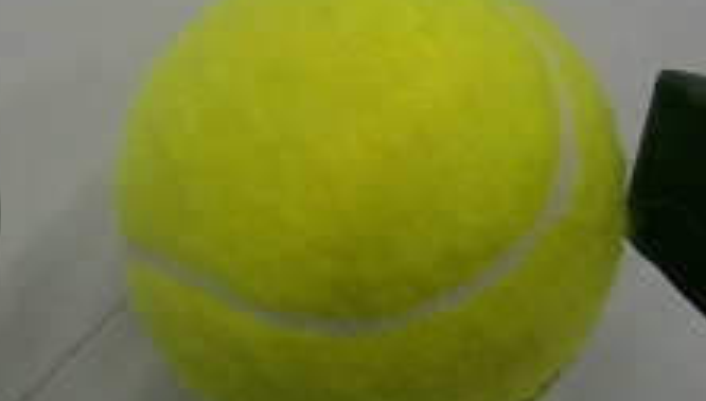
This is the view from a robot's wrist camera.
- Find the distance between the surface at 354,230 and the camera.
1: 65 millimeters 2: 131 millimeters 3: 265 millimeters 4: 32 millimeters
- 1: 65 millimeters
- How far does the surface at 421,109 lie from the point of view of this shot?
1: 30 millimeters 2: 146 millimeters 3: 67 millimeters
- 3: 67 millimeters
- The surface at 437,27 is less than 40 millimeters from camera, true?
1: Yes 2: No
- 2: No
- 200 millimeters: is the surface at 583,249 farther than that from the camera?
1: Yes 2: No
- 2: No
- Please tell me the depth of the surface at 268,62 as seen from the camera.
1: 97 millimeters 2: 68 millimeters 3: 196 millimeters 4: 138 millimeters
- 2: 68 millimeters
